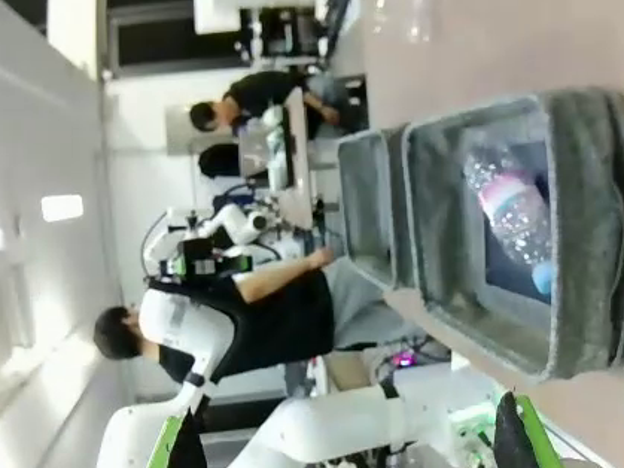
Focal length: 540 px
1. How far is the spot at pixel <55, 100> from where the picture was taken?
Around 4.45 m
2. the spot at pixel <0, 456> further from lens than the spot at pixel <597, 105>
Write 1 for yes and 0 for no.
1
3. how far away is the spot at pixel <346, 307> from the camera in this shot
Around 2.02 m
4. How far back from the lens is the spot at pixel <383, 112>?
Around 0.96 m
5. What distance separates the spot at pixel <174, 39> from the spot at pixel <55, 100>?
Around 1.89 m
